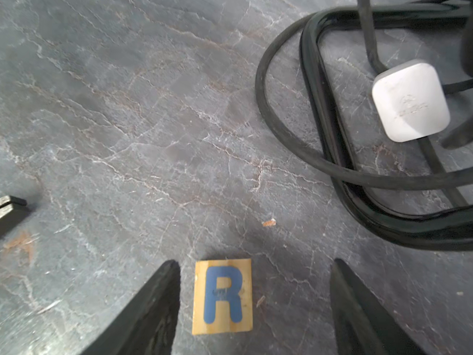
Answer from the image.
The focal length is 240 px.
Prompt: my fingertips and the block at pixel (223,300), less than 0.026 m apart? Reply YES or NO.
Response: NO.

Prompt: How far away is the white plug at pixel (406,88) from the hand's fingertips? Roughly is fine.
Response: 6 in.

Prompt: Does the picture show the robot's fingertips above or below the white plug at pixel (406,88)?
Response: Below.

